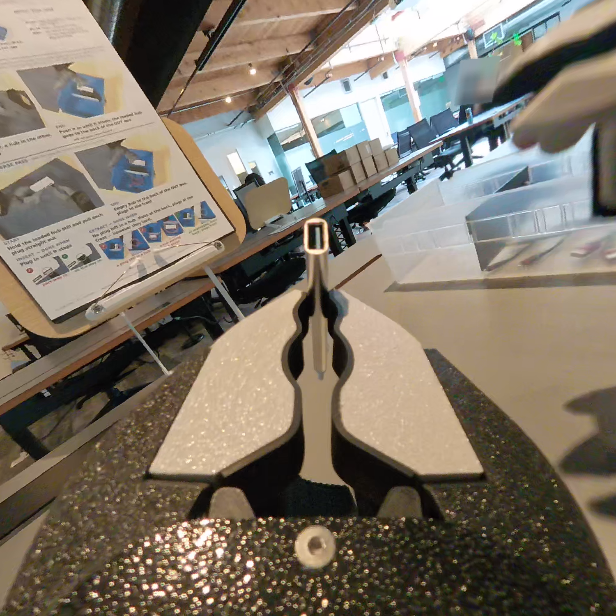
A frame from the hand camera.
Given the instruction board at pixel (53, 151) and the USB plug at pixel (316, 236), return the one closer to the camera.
the USB plug
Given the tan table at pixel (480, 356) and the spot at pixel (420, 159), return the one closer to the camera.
the tan table at pixel (480, 356)
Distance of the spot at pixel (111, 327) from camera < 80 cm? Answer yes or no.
no
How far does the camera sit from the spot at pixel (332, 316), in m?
0.117 m
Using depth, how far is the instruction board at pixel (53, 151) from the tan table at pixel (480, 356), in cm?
58.7 cm
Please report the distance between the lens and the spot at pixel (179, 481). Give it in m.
0.061 m
